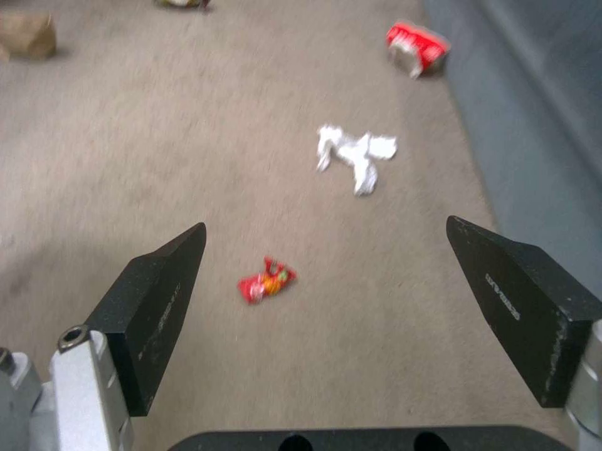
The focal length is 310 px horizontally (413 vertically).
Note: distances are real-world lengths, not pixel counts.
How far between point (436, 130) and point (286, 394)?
471 millimetres

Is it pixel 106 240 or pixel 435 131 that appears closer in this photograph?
pixel 106 240

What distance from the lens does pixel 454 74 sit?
0.663m

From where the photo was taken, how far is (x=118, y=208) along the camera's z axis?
467 millimetres

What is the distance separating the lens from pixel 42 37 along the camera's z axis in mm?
702

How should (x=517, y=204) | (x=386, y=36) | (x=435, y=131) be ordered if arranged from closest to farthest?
(x=517, y=204), (x=435, y=131), (x=386, y=36)

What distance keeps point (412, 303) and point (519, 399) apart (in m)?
0.143

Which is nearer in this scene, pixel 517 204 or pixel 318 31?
pixel 517 204

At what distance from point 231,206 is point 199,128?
0.172m

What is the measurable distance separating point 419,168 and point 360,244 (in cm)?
17.7

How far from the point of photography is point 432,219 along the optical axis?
48.0 cm

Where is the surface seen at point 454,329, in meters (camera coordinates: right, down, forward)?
(0.200, 0.102, 0.402)

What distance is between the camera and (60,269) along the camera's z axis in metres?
0.406

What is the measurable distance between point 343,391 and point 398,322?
102mm

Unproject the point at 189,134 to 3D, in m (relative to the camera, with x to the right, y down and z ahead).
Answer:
(-0.210, -0.127, 0.566)

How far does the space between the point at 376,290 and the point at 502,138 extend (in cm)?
27.6

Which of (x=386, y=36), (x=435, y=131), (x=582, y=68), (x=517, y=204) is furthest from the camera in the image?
(x=386, y=36)

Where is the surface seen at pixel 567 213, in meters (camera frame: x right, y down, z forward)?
(0.296, -0.011, 0.340)

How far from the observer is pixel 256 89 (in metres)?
0.649

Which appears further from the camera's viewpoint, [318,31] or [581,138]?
[318,31]

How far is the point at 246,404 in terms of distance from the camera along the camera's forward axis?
332 millimetres

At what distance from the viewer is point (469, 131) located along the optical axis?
0.582 m

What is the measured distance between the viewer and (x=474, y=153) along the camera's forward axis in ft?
1.841
